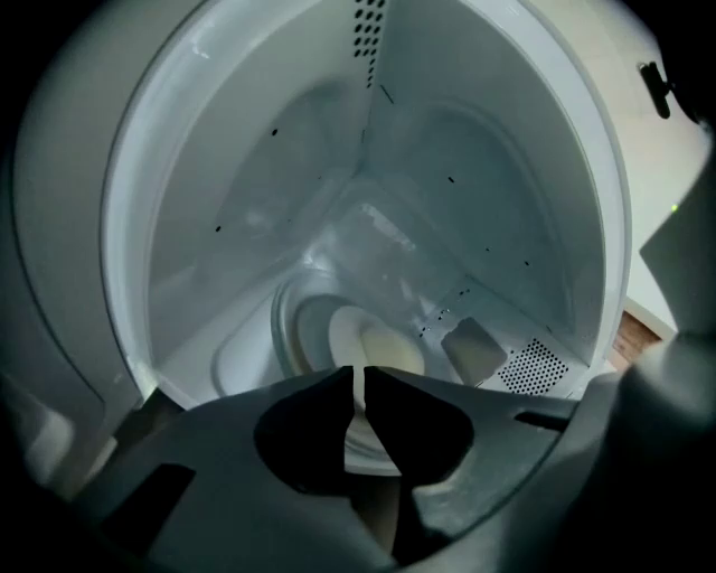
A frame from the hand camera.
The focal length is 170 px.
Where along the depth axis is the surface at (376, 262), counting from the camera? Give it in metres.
0.311 m.
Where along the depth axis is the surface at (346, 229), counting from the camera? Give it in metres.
0.287 m.
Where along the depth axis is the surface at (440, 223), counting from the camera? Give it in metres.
0.229 m.
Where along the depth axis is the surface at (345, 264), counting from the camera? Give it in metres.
0.310 m.
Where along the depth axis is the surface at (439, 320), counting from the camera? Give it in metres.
0.305 m.
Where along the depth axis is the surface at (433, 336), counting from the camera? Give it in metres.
0.293 m.
